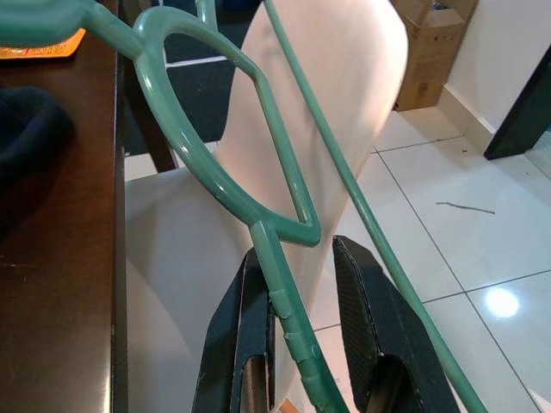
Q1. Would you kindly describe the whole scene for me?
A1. A glossy green object with curved and straight bars runs across the view, with a black gripper's jaws on either side of one bar. Behind it is a pale, smooth chair beside a dark brown tabletop. The floor has shiny white tiles, and a cardboard box stands near the wall in the background.

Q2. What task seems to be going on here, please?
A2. The gripper seems to be grasping or about to grasp a green frame-like object, perhaps to pick it up or move it.

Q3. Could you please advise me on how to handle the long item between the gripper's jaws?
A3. Grip it firmly on its straight section and move it slowly so that it doesn't knock against the furniture nearby.

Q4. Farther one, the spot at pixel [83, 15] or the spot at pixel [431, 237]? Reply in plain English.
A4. That would be the spot at pixel [431, 237].

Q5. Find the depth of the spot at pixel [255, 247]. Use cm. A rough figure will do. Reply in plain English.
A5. It's roughly 9 cm from the lens.

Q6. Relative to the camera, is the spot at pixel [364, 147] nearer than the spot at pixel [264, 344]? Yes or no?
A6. No

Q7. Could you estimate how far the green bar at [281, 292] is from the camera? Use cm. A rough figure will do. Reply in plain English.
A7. Approximately 8 cm.

